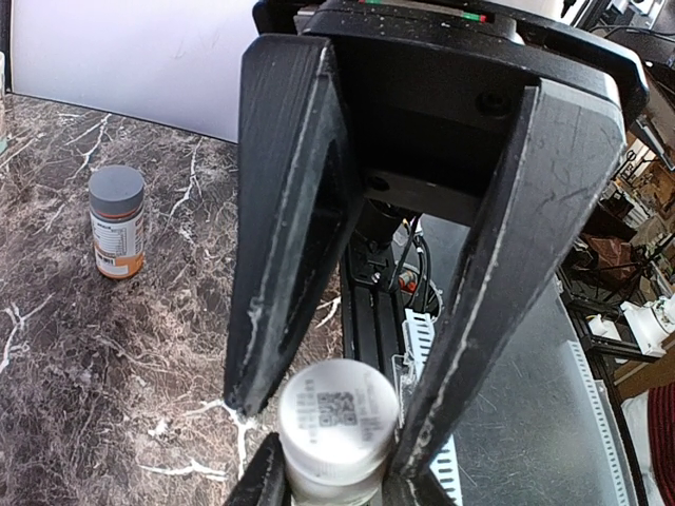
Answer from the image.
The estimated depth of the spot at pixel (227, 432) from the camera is 0.277 m.
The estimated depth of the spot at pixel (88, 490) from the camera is 0.194 m.
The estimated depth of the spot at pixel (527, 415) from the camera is 0.404 m.
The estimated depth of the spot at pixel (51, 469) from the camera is 0.190 m.
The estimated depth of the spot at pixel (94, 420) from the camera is 0.234 m.
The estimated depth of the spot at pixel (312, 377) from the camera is 0.076 m.
